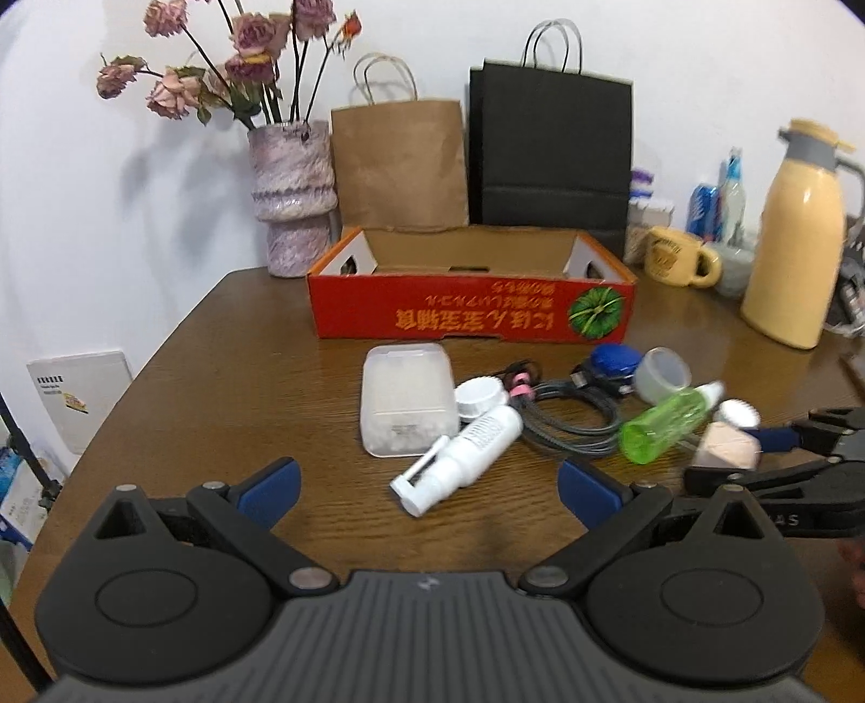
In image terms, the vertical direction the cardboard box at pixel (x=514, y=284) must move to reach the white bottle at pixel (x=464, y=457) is down.
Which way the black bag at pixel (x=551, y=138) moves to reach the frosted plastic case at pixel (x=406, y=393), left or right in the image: left.
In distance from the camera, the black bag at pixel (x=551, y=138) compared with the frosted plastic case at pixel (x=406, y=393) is farther.
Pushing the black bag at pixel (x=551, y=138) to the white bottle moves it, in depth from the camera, closer
